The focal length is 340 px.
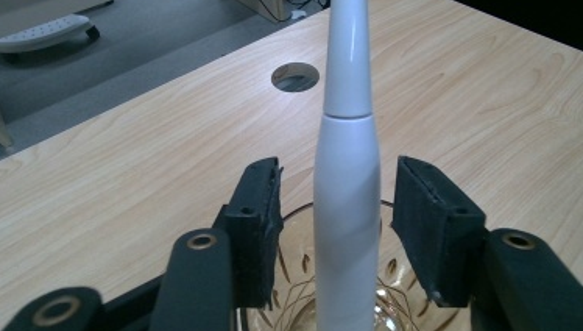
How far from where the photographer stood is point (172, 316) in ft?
0.170

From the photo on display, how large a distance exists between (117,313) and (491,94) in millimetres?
344

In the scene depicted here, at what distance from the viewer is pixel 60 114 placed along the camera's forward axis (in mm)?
1294

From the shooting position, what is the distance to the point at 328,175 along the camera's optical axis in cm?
9.4

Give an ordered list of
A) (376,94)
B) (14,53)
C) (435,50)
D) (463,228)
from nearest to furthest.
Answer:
(463,228) < (376,94) < (435,50) < (14,53)

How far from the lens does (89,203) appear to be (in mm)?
269

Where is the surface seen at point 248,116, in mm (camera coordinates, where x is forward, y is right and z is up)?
(318, -40, 46)

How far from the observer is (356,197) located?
0.094 metres

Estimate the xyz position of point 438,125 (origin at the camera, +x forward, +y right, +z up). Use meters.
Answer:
(0.291, 0.129, 0.035)

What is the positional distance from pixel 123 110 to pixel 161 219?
0.144 meters

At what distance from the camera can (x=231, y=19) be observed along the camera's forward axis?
1.633m

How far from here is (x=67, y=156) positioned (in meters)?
0.304

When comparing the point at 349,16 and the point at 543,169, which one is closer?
the point at 349,16

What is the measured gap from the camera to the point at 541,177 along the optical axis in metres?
0.250

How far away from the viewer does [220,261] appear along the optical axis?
64mm

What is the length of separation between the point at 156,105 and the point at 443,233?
32.2 cm

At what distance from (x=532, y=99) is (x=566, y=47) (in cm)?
10.4

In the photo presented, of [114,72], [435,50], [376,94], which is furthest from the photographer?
[114,72]

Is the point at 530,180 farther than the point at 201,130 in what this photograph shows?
No

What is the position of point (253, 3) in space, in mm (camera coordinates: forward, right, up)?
(1632, -183, 778)

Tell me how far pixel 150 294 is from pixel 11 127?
157.3 cm

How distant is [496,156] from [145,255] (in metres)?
0.276

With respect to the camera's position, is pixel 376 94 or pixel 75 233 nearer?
pixel 75 233
